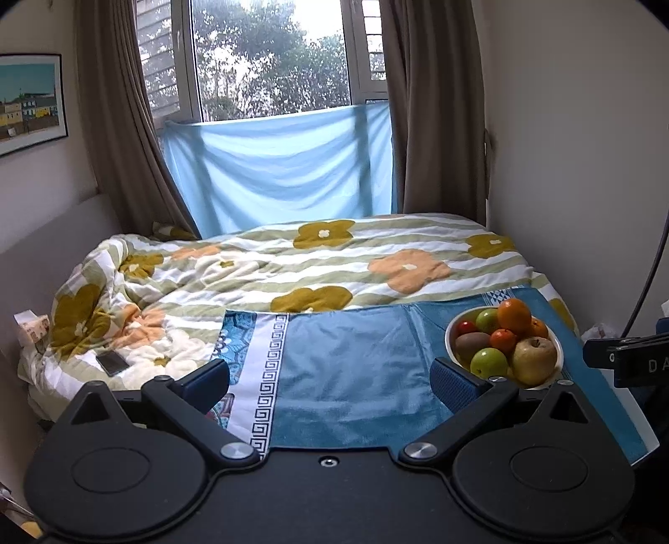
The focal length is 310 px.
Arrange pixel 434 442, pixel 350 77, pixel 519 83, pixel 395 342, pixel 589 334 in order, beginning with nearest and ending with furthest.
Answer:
pixel 434 442, pixel 395 342, pixel 589 334, pixel 519 83, pixel 350 77

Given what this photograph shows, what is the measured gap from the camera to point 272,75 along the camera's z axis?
138.5 centimetres

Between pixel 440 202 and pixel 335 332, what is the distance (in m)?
1.339

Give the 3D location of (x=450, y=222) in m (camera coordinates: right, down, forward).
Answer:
(0.583, -0.323, 1.403)

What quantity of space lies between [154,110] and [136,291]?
114.4 centimetres

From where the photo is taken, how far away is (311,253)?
1.259m

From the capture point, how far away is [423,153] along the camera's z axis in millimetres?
1454

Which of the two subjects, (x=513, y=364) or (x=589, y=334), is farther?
(x=589, y=334)

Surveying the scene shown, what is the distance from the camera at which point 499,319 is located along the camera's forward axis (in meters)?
0.419

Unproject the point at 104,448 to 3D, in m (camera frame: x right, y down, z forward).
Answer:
(-0.052, 0.036, 0.051)

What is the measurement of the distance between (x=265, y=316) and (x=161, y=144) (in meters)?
1.531

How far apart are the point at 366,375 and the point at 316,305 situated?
515 mm

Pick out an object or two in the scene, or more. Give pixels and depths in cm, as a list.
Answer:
- bowl [450,335]: 45.8 cm
- flowered duvet [259,268]: 120.3 cm
- cloth [347,368]: 46.7 cm
- phone [113,363]: 77.1 cm

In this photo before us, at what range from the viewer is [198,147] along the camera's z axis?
1540mm

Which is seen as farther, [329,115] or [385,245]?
[329,115]

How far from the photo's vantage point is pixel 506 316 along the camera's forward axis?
40.8cm

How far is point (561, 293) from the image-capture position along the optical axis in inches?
39.74

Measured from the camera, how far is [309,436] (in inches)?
14.45
